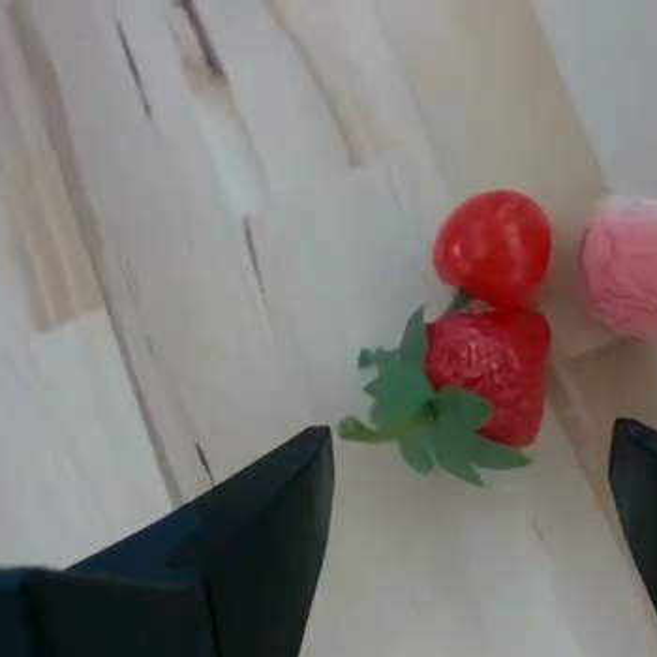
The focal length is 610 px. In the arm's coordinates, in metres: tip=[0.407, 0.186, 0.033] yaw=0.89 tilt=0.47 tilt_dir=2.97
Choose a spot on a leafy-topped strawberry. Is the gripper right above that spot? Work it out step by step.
Leafy-topped strawberry: pixel (485, 376)
Where the gripper would land: (475, 444)
Offset right in the image ≈ 0.002 m
Offset up in the image ≈ 0.013 m
Image right, in the arm's axes = (cos(yaw), sin(yaw)) = (cos(0.89), sin(0.89)) = (0.629, 0.777)
Image up, in the arm's axes = (-sin(yaw), cos(yaw)) = (-0.777, 0.629)
Move = offset right × image right + offset up × image up = 0.002 × (0.629, 0.777) + 0.013 × (-0.777, 0.629) = (-0.009, 0.010) m
New position = tip + move = (0.407, 0.186) + (-0.009, 0.010) = (0.398, 0.196) m
Distance to move = √((-0.009)² + 0.010²) = 0.013 m
Lined up (within 0.02 m)? 0.013 < 0.02, so yes
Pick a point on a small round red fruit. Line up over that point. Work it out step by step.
Small round red fruit: pixel (490, 244)
Where the gripper would land: (475, 444)
Offset right in the image ≈ 0.003 m
Offset up in the image ≈ 0.040 m
Image right, in the arm's axes = (cos(yaw), sin(yaw)) = (cos(0.89), sin(0.89)) = (0.629, 0.777)
Image up, in the arm's axes = (-sin(yaw), cos(yaw)) = (-0.777, 0.629)
Move = offset right × image right + offset up × image up = 0.003 × (0.629, 0.777) + 0.040 × (-0.777, 0.629) = (-0.029, 0.027) m
New position = tip + move = (0.407, 0.186) + (-0.029, 0.027) = (0.378, 0.213) m
Distance to move = √((-0.029)² + 0.027²) = 0.040 m
Lined up before moving (within 0.02 m)? 0.040 ≥ 0.02, so no
